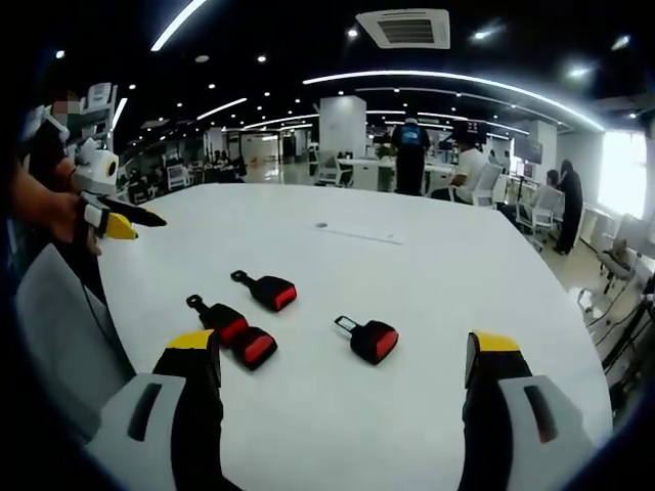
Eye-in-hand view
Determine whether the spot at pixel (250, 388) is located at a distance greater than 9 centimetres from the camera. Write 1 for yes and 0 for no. 1
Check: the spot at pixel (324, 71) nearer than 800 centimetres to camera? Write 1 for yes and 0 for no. 1
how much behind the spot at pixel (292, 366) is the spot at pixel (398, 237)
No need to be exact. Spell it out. thirty-nine centimetres
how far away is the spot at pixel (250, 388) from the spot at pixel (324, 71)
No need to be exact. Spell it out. five hundred seventy-two centimetres
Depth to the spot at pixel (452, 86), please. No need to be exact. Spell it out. three hundred seventy-one centimetres
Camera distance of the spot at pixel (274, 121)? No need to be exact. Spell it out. five hundred ninety-six centimetres
